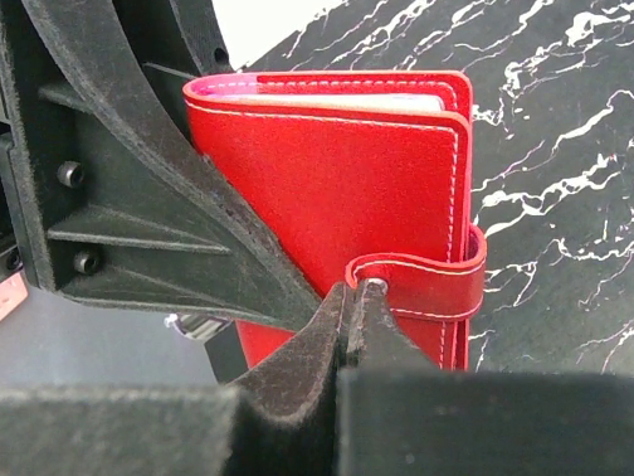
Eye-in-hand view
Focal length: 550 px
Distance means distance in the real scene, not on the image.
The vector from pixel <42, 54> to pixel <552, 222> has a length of 0.400 metres.
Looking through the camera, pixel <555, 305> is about 0.411 metres away.
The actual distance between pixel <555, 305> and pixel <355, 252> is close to 0.323 metres.
